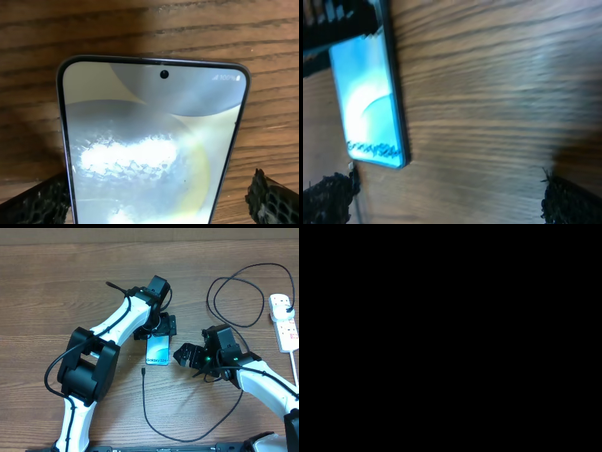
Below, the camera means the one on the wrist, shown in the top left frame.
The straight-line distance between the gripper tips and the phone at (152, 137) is 2.4 centimetres.
